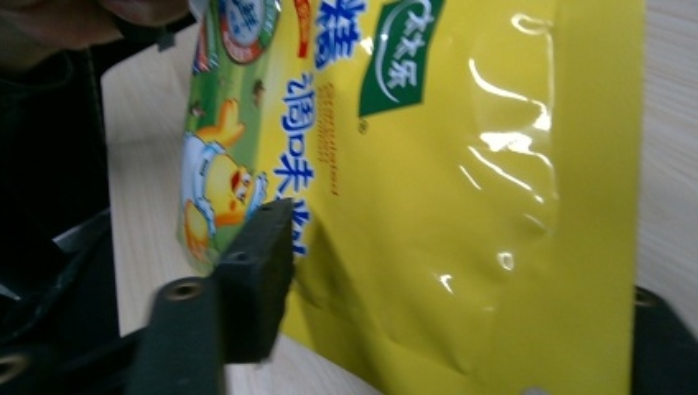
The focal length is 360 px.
Input: How far is the spot at pixel (144, 83) to the spot at pixel (460, 272), in m? No need to be exact.
Output: 0.42 m.
Input: Compare the depth of the spot at pixel (674, 96) and the spot at pixel (144, 83). Which is farther?
Output: The spot at pixel (144, 83).
Input: How far away does the spot at pixel (695, 114) sit from the point where this was shot, in m? No need to be exact.
Output: 0.17 m.
Input: I'd like the distance from the camera to the spot at pixel (688, 275). [m] No need to be exact.
Output: 0.13 m.
Input: checking depth order, the spot at pixel (165, 257) or the spot at pixel (460, 272) nearer the camera?
Output: The spot at pixel (460, 272).
